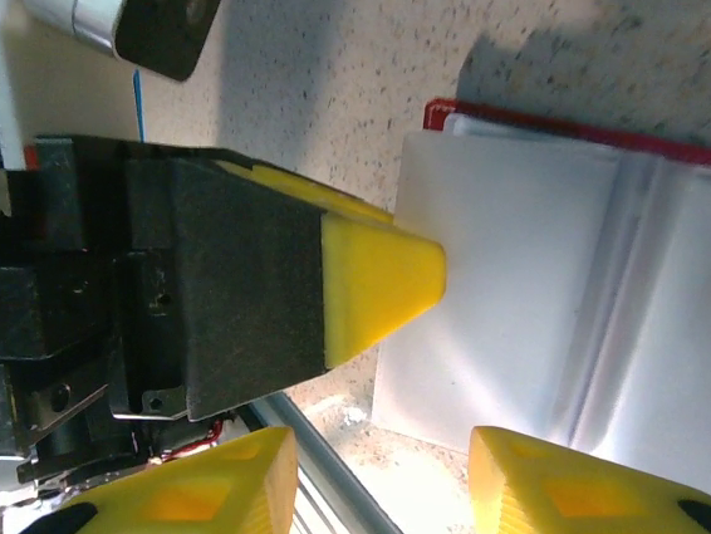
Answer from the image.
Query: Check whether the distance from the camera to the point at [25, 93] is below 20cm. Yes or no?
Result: yes
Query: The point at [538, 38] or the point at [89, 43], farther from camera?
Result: the point at [538, 38]
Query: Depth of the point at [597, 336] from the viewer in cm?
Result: 13cm
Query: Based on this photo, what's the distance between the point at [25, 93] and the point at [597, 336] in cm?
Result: 15cm
